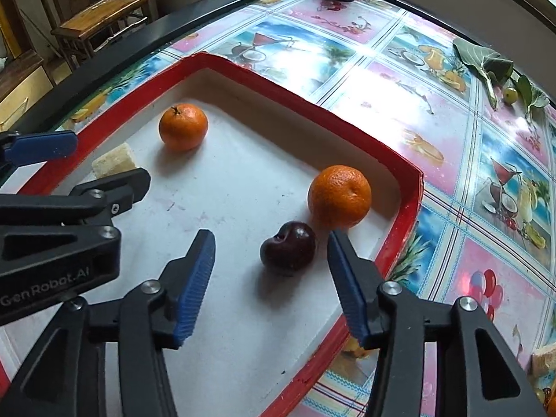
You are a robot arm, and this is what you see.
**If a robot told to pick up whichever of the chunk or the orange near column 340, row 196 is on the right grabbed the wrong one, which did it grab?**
The chunk

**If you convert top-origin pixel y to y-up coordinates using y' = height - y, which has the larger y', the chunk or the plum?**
The chunk

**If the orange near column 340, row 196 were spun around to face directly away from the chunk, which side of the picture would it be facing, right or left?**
Right

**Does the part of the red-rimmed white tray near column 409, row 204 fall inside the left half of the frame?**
No

